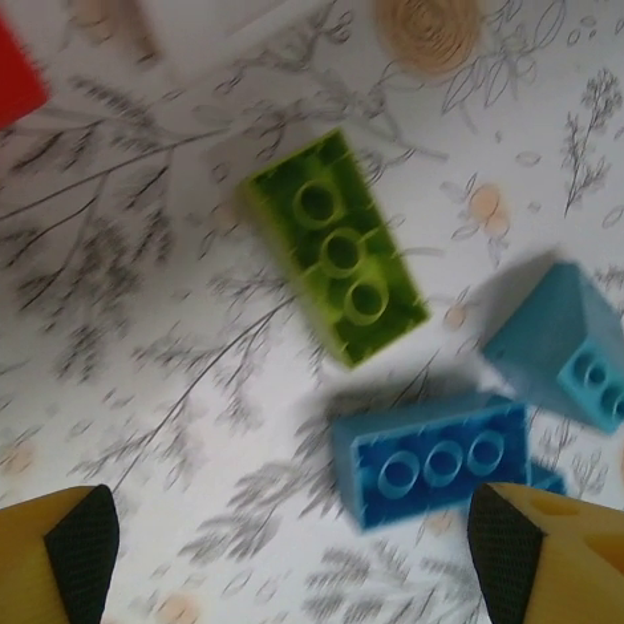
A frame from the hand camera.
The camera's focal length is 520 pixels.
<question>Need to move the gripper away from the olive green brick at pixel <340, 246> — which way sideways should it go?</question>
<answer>left</answer>
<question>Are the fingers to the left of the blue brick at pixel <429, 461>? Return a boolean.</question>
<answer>true</answer>
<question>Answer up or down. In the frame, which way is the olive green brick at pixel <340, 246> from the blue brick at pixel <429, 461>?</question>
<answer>up</answer>
